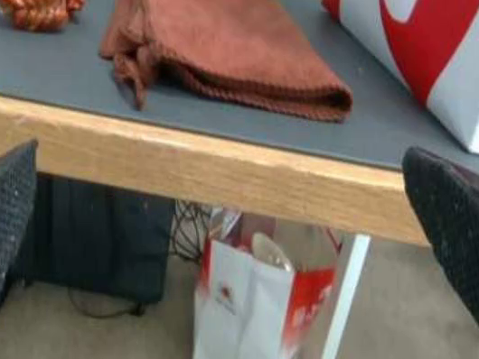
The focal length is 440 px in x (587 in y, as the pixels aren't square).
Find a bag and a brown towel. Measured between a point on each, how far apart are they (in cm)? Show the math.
Bag: pixel (257, 308), depth ≈ 96.0 cm
Brown towel: pixel (214, 32), depth ≈ 29.9 cm
Difference in the image plane ≈ 36.3 cm
Depth difference = 96.0 - 29.9 = 66.1 cm
Total distance = √(difference in the image plane² + depth difference²) = √(36.3² + 66.1²) = 75.4 cm
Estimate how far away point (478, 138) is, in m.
0.232
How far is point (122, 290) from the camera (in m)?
1.113
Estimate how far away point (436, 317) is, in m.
1.314
